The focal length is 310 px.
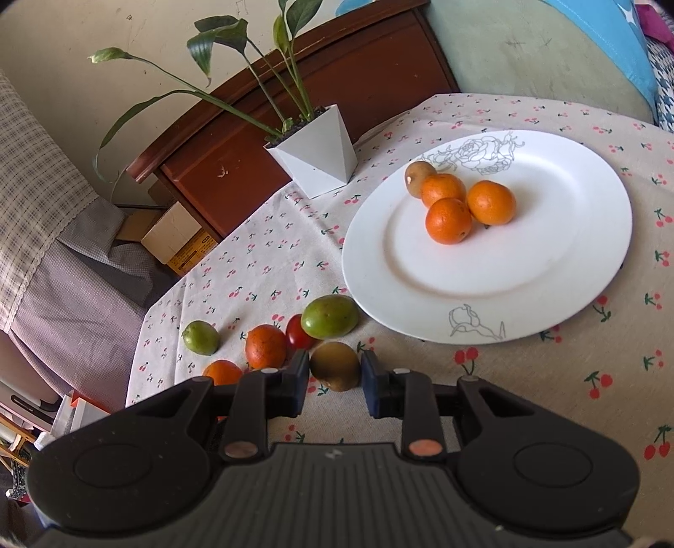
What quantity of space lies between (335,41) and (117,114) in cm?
61.2

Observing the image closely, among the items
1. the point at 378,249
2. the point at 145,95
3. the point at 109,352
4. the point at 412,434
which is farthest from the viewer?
the point at 145,95

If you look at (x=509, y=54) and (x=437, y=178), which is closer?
(x=437, y=178)

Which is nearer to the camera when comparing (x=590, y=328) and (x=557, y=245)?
(x=590, y=328)

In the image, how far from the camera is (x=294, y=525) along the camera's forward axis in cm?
3.8

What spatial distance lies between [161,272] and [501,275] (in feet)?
1.924

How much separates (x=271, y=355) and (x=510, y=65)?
0.437m

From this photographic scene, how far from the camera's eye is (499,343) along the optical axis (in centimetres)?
13.4

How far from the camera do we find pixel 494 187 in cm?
16.1

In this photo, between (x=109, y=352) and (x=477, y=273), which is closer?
(x=477, y=273)

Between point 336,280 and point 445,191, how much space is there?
10.2 centimetres

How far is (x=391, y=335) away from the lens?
17.4 centimetres

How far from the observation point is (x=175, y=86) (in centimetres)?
58.8

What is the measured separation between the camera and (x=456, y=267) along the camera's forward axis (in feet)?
0.574

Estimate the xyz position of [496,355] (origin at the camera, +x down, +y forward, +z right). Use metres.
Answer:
(0.034, 0.132, 0.078)

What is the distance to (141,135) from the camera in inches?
24.59

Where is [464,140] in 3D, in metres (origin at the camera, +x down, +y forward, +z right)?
(-0.127, 0.241, 0.117)

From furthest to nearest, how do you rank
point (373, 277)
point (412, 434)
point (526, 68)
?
1. point (526, 68)
2. point (373, 277)
3. point (412, 434)

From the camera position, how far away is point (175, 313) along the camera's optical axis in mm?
355

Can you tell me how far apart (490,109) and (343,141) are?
0.586ft

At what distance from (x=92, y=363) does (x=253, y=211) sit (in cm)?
42.8

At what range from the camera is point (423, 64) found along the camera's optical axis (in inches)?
14.66

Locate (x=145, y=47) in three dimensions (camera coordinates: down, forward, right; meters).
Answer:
(-0.579, 0.499, -0.458)
